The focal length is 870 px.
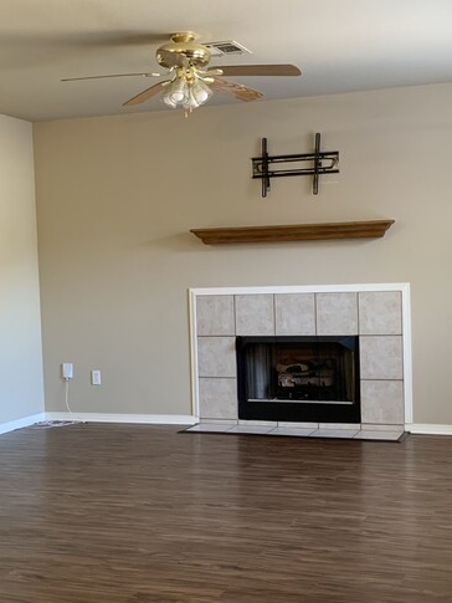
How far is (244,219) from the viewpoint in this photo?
6.90 meters

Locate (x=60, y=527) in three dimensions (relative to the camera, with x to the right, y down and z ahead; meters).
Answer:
(-0.81, 1.11, 4.27)

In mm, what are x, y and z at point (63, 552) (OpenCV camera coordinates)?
(-718, 1113, 3866)

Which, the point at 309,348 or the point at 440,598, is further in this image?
the point at 309,348

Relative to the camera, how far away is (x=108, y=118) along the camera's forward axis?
723 cm

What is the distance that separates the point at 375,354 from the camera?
21.3 ft

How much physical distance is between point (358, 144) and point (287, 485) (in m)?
2.79

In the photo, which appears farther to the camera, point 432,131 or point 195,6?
point 432,131

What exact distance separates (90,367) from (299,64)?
3196 millimetres

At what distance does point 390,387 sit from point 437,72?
227cm

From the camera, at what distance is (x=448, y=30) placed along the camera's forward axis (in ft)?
16.0

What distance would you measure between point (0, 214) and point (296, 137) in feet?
7.99

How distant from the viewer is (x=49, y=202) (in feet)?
24.5

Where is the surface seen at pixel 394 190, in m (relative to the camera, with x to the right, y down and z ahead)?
(1.25, -0.82, 6.45)

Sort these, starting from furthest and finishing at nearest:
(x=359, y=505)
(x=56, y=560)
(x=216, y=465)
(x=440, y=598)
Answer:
(x=216, y=465) > (x=359, y=505) > (x=56, y=560) > (x=440, y=598)

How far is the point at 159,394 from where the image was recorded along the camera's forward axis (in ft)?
23.6

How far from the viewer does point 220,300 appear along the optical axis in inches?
275

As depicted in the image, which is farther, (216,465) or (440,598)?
(216,465)

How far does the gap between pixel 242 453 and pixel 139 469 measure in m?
0.79

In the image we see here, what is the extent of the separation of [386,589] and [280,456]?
8.42 feet

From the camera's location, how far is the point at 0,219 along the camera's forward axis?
7.06 meters

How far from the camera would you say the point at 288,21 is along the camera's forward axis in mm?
4668

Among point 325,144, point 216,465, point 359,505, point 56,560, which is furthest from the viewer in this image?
point 325,144
